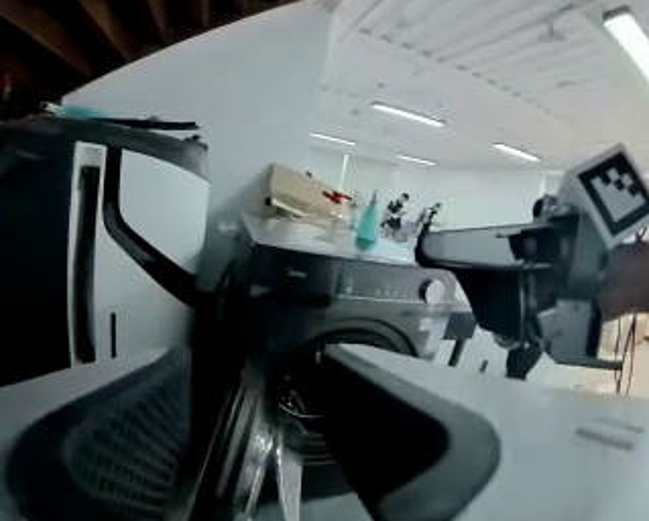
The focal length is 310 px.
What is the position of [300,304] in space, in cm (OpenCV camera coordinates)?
(-5.6, 10.5, 73.8)

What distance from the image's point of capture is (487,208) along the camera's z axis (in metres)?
6.70

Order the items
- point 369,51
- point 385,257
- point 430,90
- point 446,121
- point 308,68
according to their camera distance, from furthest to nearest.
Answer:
point 446,121 → point 430,90 → point 369,51 → point 308,68 → point 385,257

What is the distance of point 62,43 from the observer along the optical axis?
90.8 centimetres

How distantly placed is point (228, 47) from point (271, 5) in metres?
0.44

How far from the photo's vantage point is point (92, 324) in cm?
65.4

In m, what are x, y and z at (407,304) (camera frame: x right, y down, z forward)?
(0.223, 0.119, 0.844)

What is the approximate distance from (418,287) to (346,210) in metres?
0.87

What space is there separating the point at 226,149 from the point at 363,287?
1.53 meters

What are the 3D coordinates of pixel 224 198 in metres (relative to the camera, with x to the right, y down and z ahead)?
(-0.667, -0.411, 1.958)

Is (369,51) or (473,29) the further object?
(369,51)

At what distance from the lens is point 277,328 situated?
74.2 cm

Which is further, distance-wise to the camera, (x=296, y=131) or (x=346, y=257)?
(x=296, y=131)

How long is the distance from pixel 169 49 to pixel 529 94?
158.34 inches

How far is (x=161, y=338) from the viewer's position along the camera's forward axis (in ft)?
2.56

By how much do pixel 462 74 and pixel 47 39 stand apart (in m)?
3.86

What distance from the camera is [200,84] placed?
1645 mm

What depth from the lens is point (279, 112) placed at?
6.386ft

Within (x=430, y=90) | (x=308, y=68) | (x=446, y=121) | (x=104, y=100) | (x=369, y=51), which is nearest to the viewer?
(x=104, y=100)

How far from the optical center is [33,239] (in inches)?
20.93

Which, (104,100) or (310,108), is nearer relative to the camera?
(104,100)

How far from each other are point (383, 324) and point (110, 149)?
0.82 metres

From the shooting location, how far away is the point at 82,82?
131.5 centimetres
